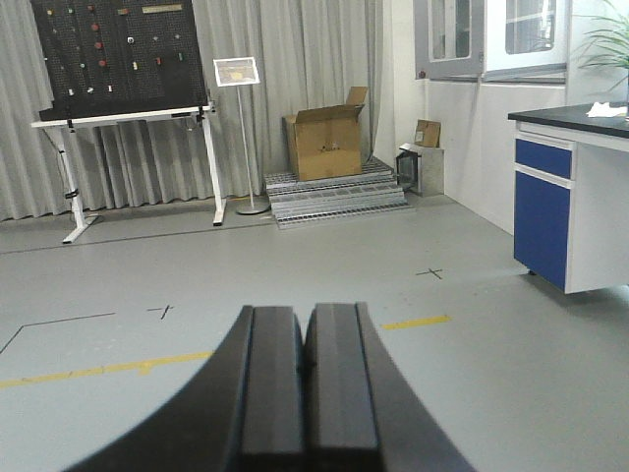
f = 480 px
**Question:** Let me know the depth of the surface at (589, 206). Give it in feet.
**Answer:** 6.0 ft

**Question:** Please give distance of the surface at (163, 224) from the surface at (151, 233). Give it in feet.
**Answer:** 0.7 ft

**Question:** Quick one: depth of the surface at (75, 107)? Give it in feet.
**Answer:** 10.5 ft

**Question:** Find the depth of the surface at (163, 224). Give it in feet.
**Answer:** 11.8 ft

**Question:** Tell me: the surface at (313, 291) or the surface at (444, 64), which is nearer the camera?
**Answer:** The surface at (313, 291)

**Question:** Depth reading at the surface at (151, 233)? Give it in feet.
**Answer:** 11.2 ft

